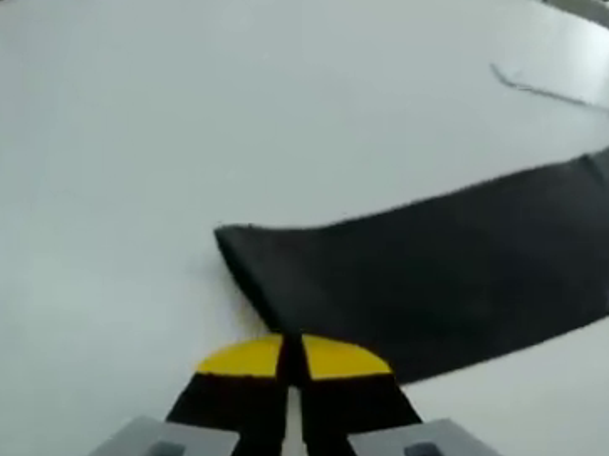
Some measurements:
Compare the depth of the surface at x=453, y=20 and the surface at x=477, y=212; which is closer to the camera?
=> The surface at x=477, y=212
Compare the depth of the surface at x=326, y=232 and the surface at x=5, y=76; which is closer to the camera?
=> The surface at x=326, y=232
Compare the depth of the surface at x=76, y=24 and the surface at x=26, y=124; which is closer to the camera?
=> The surface at x=26, y=124
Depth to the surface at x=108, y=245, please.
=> 18.3 centimetres
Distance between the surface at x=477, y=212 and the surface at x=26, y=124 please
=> 38.4 centimetres
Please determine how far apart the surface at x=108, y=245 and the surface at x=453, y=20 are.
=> 54.0 centimetres
